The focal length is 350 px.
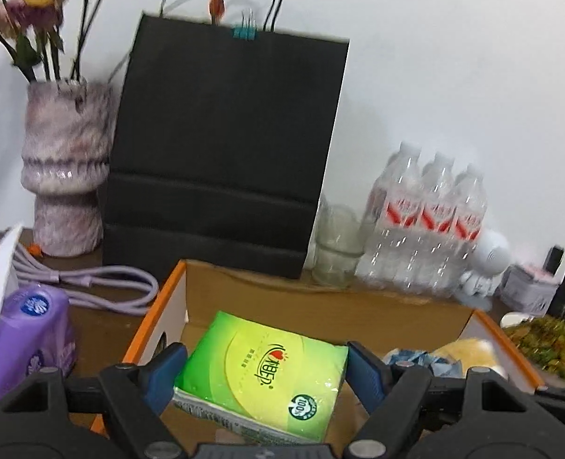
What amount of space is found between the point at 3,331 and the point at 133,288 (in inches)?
8.53

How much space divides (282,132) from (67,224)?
0.999ft

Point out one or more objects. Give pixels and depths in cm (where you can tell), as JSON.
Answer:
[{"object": "purple cable", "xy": [99, 281]}, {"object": "green tissue pack", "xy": [267, 365], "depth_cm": 13.1}, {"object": "open cardboard box", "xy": [170, 295], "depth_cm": 27.2}]

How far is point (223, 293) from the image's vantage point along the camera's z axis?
33.1cm

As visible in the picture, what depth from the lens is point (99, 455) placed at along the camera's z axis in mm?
48

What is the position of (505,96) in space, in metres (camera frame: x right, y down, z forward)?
(0.392, -0.243, 0.494)

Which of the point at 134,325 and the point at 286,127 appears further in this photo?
the point at 286,127

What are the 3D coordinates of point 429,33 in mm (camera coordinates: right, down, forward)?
(234, -315, 458)

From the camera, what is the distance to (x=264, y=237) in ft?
1.386

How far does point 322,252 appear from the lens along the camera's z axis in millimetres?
508

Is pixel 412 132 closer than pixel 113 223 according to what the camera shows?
No

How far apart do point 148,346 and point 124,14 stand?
47.9 centimetres

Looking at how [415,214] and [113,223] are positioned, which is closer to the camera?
[113,223]

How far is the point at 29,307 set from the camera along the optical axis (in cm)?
19.6

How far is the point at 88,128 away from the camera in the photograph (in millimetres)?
377

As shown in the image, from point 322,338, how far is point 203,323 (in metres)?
0.127

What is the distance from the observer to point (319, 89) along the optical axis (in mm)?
377

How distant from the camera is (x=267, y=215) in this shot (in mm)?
415
